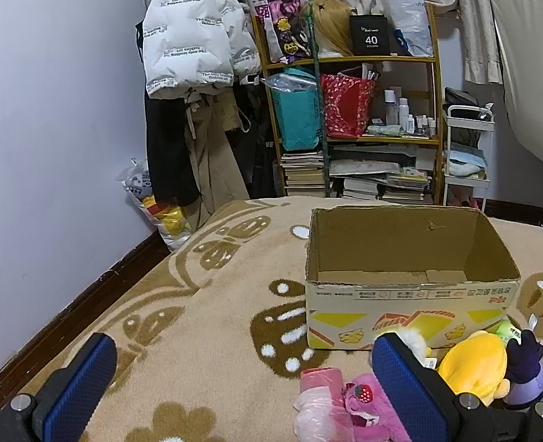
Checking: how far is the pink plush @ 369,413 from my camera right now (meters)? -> 0.226 m.
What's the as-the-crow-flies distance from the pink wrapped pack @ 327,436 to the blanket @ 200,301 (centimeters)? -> 27.5 cm.
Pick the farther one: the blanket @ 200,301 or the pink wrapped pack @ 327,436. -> The blanket.
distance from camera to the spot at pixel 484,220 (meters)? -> 0.341 m.
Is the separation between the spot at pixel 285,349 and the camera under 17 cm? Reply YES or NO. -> NO.
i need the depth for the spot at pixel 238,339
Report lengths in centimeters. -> 36.7 cm.
